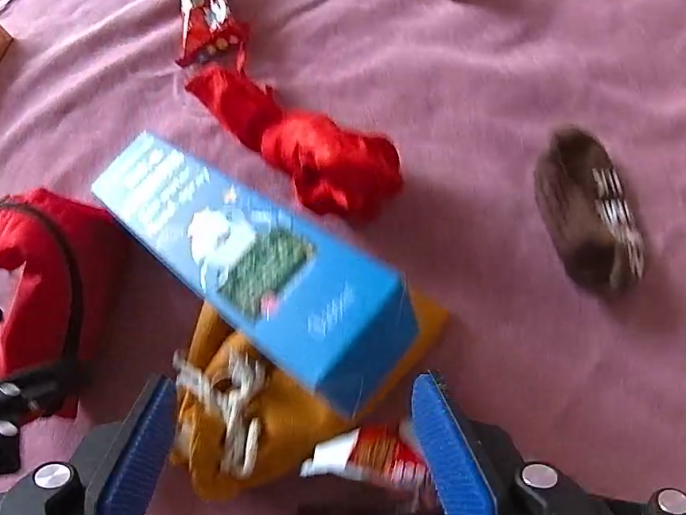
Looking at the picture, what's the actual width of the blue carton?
4.5 cm
